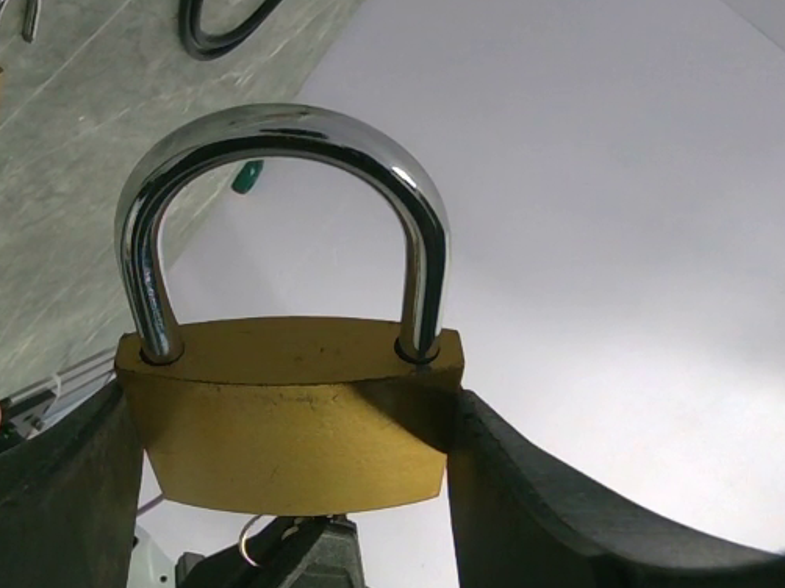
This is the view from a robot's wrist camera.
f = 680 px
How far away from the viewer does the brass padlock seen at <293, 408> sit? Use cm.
About 13 centimeters.
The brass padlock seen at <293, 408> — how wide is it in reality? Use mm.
About 55 millimeters.
